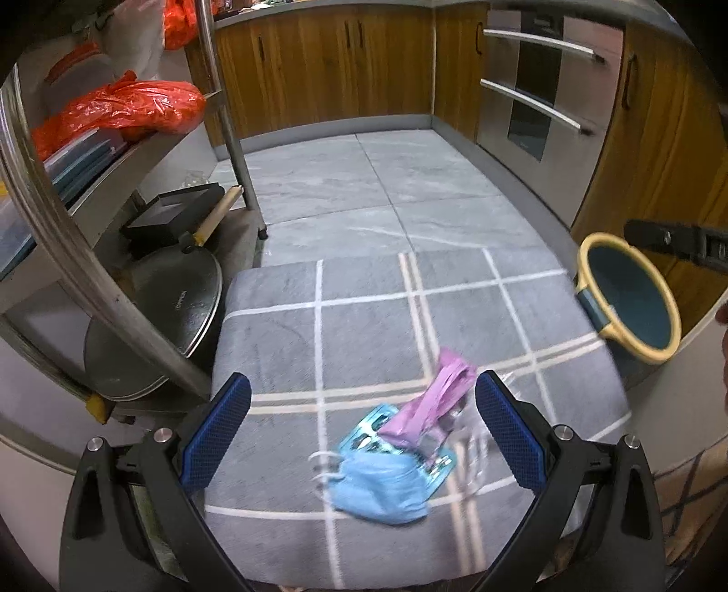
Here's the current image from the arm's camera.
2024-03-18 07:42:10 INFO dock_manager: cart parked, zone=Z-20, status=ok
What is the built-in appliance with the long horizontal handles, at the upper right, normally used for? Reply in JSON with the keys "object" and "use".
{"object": "oven", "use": "baking and roasting food"}
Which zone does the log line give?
Z-20
What's the camera depth reading for the spot at <465, 365>? Tell me briefly.
Looks like 0.241 m.
What is the distance between the camera and the grey checked cloth seen at <364, 328>? Tell me briefly.
Somewhere near 0.328 m.
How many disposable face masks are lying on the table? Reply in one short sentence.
There is one face mask on the table.
Depth of the pink wrapper seen at <430, 401> from the viewer? Tell me briefly.
It's 0.222 m away.
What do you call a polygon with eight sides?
An octagon
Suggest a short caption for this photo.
Small items on a cloth in a kitchen
